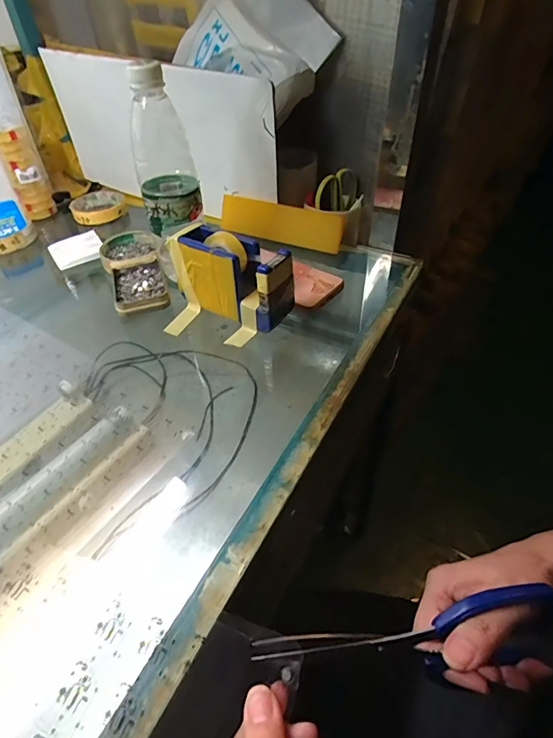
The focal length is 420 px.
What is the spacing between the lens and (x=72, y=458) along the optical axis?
351 millimetres

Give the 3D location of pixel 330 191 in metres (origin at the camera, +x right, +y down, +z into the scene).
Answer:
(0.078, -0.254, 0.602)

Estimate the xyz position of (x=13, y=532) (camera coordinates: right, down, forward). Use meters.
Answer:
(-0.187, 0.117, 0.307)

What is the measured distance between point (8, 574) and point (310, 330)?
53.2 cm

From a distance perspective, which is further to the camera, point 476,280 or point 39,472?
point 476,280

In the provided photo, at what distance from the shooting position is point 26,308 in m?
0.740

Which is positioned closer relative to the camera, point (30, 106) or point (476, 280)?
point (30, 106)

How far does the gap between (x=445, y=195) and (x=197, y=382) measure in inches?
18.53

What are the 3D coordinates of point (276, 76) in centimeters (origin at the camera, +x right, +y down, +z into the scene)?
(0.0, -38.7, 55.2)

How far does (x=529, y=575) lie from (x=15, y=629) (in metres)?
0.315

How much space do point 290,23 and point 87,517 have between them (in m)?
0.629

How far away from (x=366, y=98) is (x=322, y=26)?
0.109m

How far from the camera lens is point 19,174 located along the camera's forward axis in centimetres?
65.4

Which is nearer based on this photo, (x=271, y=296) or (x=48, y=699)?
(x=48, y=699)

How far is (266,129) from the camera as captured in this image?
530mm

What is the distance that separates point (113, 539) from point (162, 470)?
0.061 m

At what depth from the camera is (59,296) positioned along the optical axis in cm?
79.1

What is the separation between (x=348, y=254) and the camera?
1.928 ft

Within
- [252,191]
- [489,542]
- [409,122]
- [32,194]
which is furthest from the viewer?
[489,542]

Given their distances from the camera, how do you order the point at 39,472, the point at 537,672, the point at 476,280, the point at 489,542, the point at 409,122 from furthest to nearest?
the point at 476,280 > the point at 489,542 > the point at 409,122 > the point at 39,472 > the point at 537,672

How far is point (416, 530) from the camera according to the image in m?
1.130

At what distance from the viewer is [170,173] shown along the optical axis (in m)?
0.494

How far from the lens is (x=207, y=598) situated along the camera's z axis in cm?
27.2
